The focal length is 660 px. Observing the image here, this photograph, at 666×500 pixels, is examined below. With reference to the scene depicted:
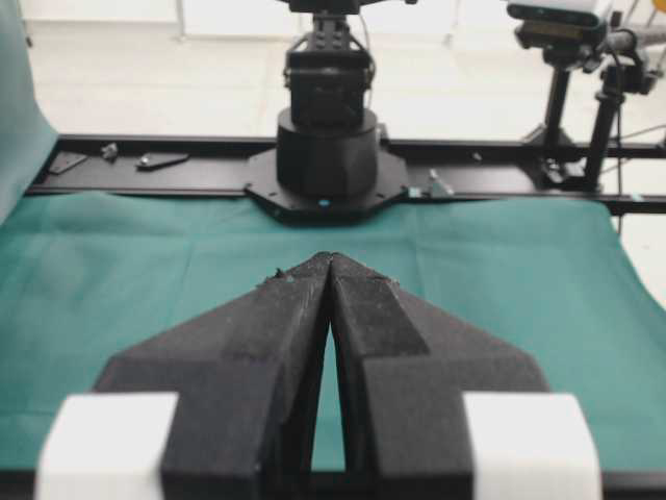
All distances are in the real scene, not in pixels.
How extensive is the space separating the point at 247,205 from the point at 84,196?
162mm

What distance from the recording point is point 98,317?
0.524 m

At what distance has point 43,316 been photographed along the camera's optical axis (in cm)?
51.9

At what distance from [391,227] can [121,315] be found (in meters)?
0.270

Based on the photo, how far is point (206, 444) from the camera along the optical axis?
52 millimetres

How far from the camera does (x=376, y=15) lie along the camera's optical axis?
3227 mm

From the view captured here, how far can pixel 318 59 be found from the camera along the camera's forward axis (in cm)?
60.6

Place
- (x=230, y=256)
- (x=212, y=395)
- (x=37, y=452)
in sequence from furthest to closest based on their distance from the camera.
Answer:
(x=230, y=256), (x=37, y=452), (x=212, y=395)

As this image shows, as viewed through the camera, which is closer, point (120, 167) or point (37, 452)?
point (37, 452)

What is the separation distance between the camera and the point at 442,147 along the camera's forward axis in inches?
32.21

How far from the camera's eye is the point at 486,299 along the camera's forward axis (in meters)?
0.567

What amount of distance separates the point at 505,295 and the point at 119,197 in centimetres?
39.1

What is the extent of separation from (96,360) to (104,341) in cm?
2.0

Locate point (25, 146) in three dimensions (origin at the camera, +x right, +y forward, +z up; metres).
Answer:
(-0.305, 0.681, 0.102)

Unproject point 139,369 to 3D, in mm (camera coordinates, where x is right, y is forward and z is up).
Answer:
(-16, 60, -11)

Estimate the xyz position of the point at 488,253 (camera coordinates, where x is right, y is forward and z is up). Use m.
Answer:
(0.158, 0.624, -0.008)

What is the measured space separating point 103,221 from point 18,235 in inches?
3.02

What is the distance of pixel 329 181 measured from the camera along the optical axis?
2.171ft

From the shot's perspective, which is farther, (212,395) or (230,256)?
(230,256)

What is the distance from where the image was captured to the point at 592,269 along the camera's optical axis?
24.14 inches

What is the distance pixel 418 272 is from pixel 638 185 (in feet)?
1.213

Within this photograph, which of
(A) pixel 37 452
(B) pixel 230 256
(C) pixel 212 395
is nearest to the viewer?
(C) pixel 212 395

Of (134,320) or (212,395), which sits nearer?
(212,395)
